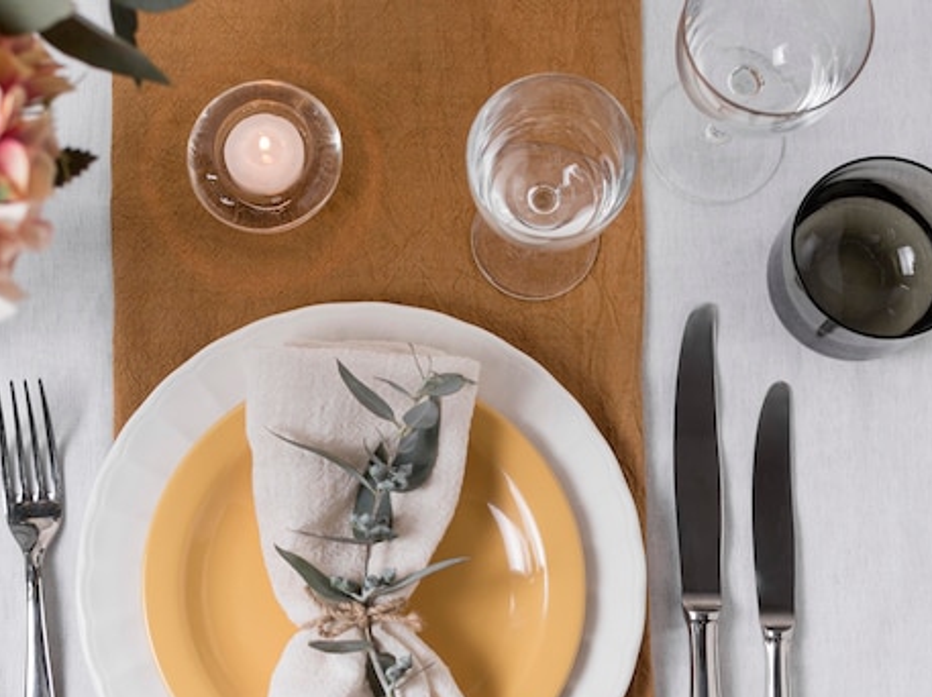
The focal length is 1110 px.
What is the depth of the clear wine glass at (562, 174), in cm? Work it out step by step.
Edge pixels: (548, 73), (548, 300)
Real span ≈ 14.6 cm
Span in pixels = 300 - 73 = 227 px
Depth = focal length · real span / span in pixels = 1110 · 14.6 / 227 = 71.4 cm
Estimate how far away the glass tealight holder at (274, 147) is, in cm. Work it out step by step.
Edge pixels: (186, 157), (343, 157)
Real span ≈ 10.1 cm
Span in pixels = 343 - 186 = 157 px
Depth = focal length · real span / span in pixels = 1110 · 10.1 / 157 = 71.4 cm
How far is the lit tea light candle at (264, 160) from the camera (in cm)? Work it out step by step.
Edge pixels: (264, 112), (264, 197)
Real span ≈ 5.3 cm
Span in pixels = 197 - 112 = 85 px
Depth = focal length · real span / span in pixels = 1110 · 5.3 / 85 = 69.2 cm
